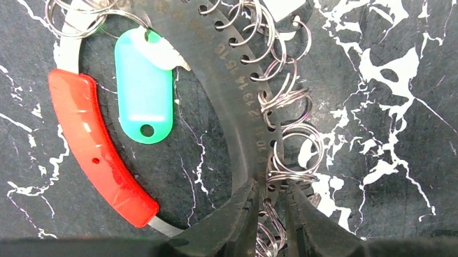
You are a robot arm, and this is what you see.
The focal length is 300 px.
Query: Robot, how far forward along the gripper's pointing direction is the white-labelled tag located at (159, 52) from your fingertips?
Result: Counting only the direction the gripper points, the white-labelled tag located at (159, 52) is ahead of the jaw tips by 2.7 cm.
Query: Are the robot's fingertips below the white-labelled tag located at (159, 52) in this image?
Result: Yes.
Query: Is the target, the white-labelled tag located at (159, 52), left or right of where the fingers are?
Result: Relative to the gripper, the white-labelled tag located at (159, 52) is on the left.
